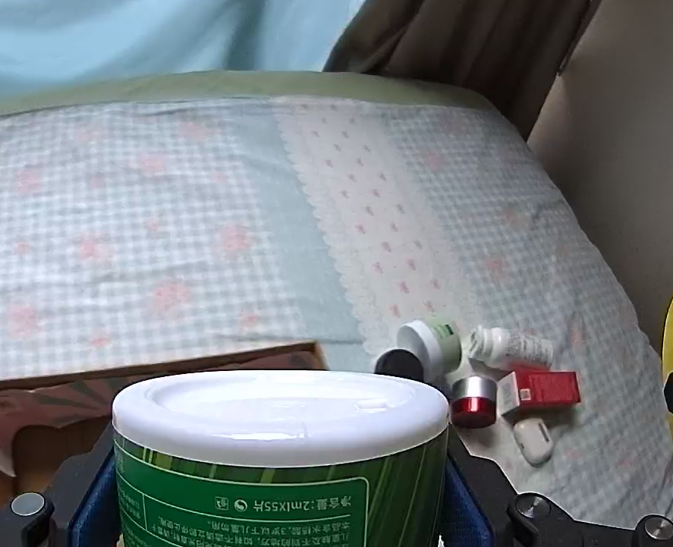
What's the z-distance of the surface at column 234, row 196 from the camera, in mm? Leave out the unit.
585
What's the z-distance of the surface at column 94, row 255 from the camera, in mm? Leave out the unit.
485
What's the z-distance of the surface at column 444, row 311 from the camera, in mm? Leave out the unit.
574
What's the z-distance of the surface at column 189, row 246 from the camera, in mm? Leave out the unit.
527
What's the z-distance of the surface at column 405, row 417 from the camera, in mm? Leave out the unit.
73
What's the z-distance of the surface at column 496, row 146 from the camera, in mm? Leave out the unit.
810
